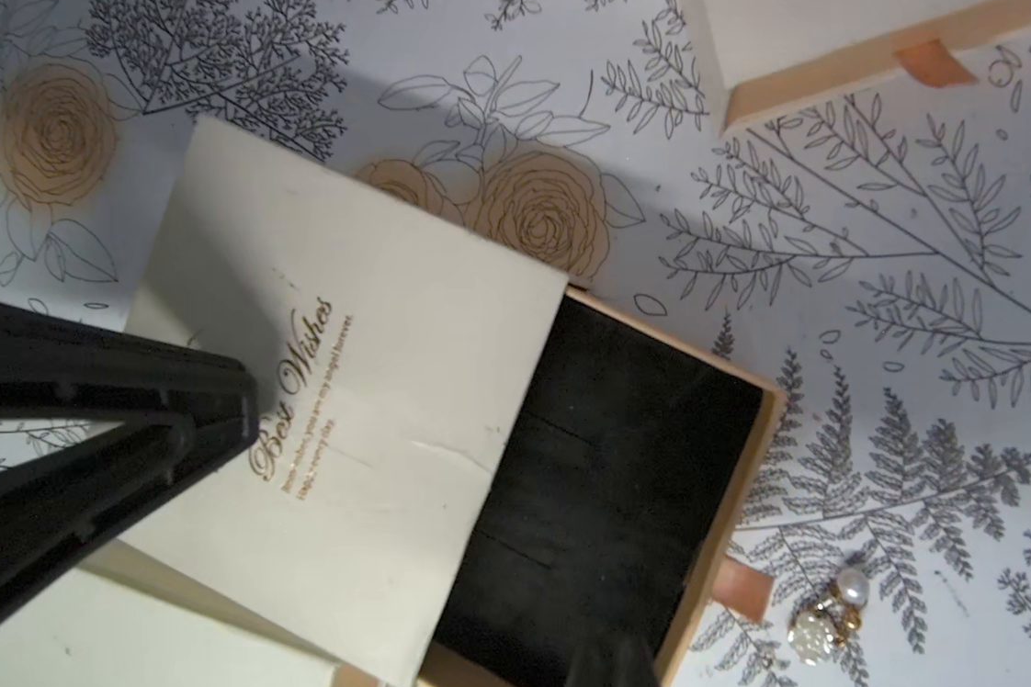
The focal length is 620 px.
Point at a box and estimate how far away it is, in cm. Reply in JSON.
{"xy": [470, 398], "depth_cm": 13.3}
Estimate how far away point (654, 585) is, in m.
0.14
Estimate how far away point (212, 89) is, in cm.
17.7
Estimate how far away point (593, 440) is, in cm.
14.6
